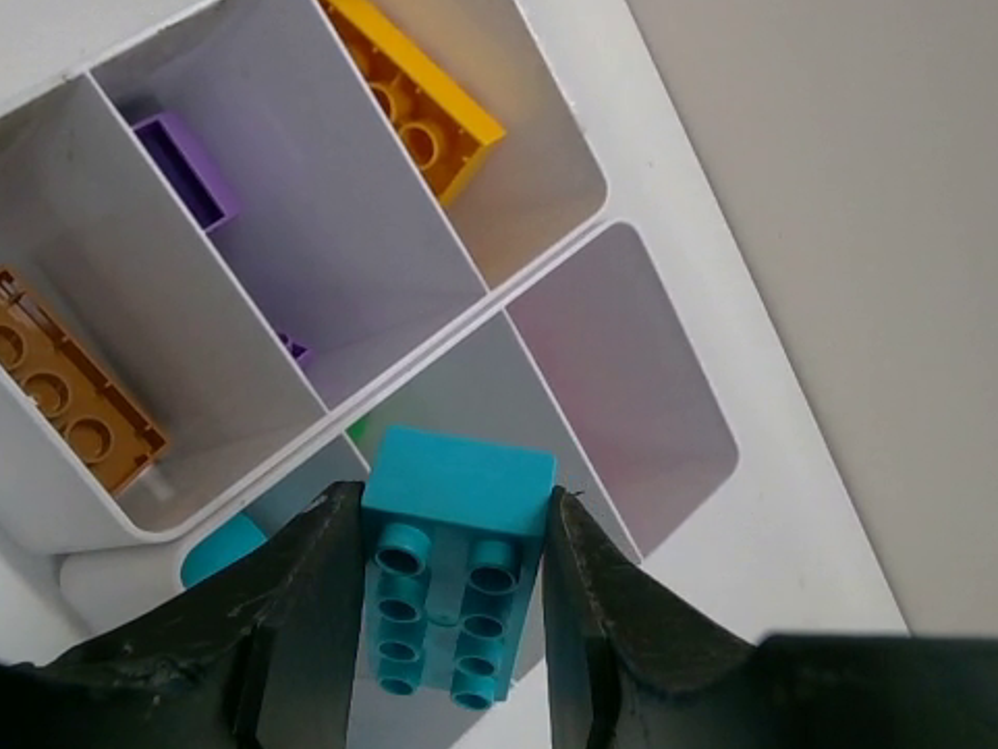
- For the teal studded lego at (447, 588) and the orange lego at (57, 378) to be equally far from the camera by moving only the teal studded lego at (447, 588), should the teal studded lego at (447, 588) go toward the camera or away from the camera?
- away from the camera
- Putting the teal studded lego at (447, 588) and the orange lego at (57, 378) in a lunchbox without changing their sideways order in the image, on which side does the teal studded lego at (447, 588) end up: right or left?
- right
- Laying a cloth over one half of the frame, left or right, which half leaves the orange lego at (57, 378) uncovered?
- right
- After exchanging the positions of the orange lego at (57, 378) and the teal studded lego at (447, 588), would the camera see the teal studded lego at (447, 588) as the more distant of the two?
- yes
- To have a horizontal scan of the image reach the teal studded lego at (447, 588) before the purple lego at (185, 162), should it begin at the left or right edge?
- right
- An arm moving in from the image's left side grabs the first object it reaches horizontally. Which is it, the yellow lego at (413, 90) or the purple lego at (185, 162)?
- the purple lego
